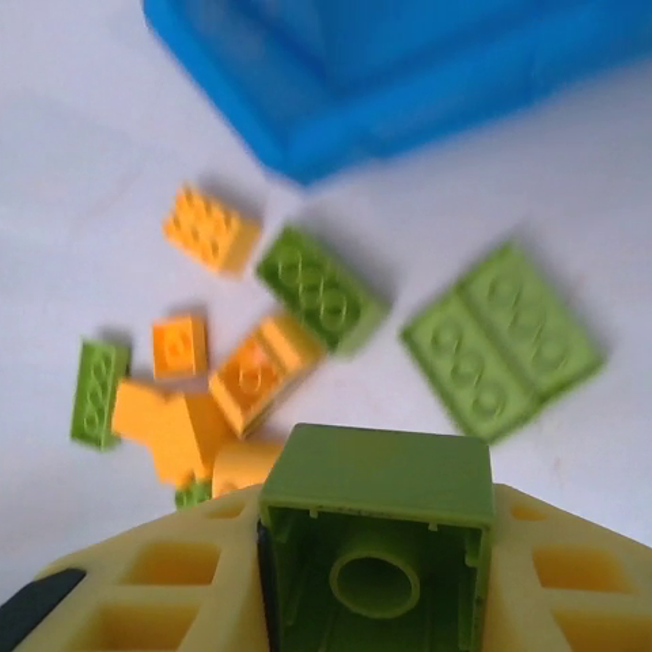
(1) Can you tell whether the square green brick near 529,322 is broader than 50 mm? Return JSON.
Solution: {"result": false}
(2) The lime green brick near 489,400 width, in mm? Return JSON.
Solution: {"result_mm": 32}
(3) What's the camera's distance to the lime green brick near 489,400, in mm? Return JSON.
Solution: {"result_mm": 222}
(4) Looking at this picture, how long is the lime green brick near 489,400, in mm? Return JSON.
Solution: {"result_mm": 61}
(5) How long is the square green brick near 529,322, measured along its longest visible side, in mm? Return JSON.
Solution: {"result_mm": 62}
(6) What distance separates the small green brick near 103,366 from the camera, in mm? Return JSON.
Solution: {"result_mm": 321}
